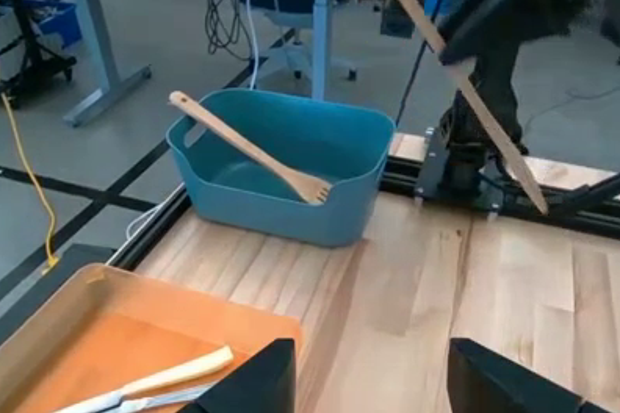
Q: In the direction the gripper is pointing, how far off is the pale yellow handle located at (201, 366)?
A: 35.0 centimetres.
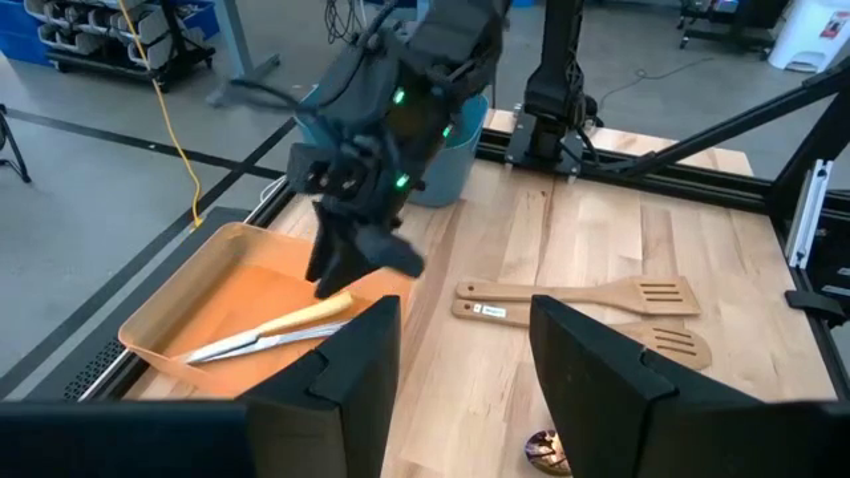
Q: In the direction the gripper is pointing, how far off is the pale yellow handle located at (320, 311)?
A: 35.2 centimetres.
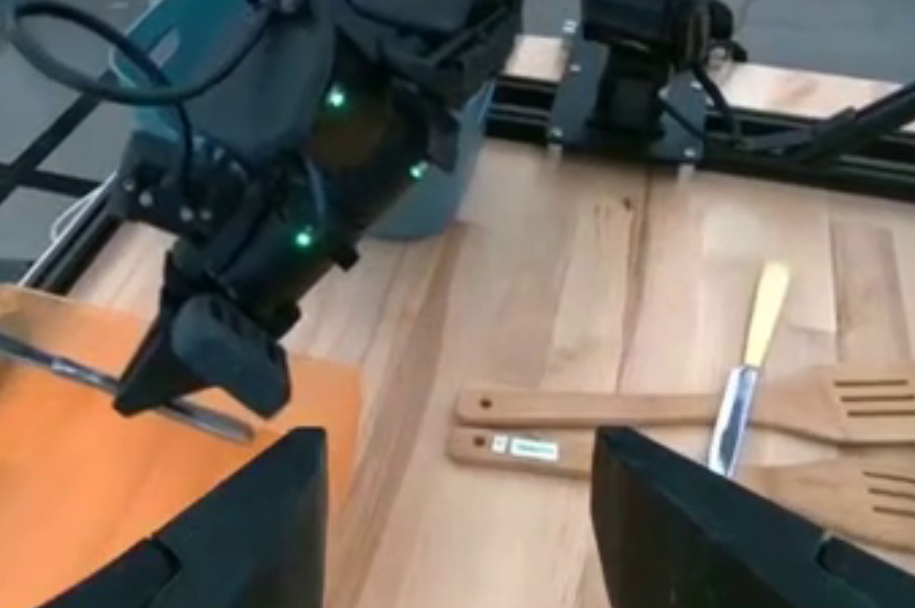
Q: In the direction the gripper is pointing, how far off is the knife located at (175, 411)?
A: 32.9 centimetres.
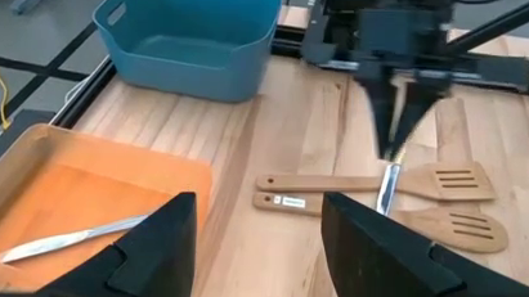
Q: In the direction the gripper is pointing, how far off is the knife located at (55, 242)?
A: 31.9 centimetres.
